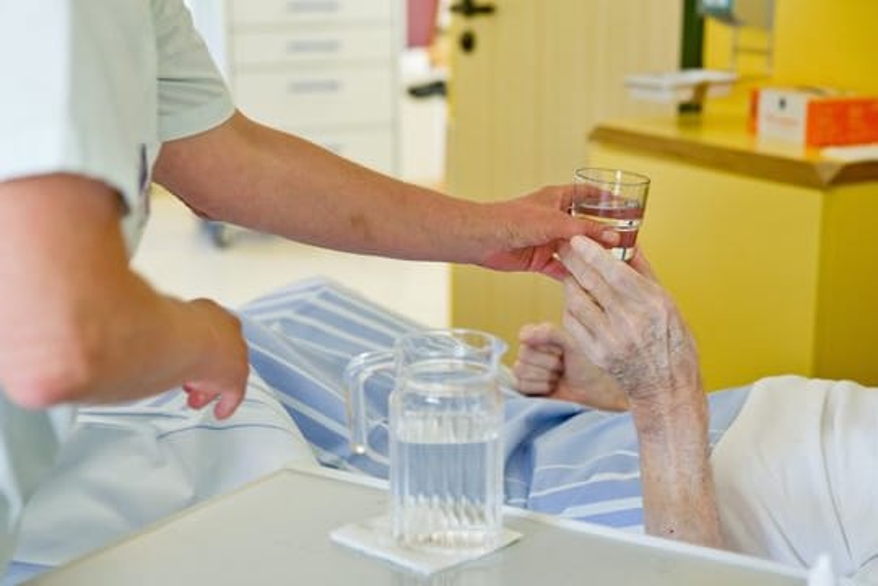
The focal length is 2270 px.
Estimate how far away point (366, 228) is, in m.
2.326
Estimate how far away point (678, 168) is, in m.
3.591
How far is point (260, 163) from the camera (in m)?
2.237
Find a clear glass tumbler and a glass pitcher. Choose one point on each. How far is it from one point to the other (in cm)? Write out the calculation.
Clear glass tumbler: pixel (612, 202), depth ≈ 242.3 cm
Glass pitcher: pixel (439, 437), depth ≈ 194.6 cm
Gap in the image plane ≈ 28.7 cm
Depth gap = 242.3 - 194.6 = 47.7 cm
Total distance = sqrt(gap in the image plane^2 + depth gap^2) = sqrt(28.7^2 + 47.7^2) = 55.7 cm
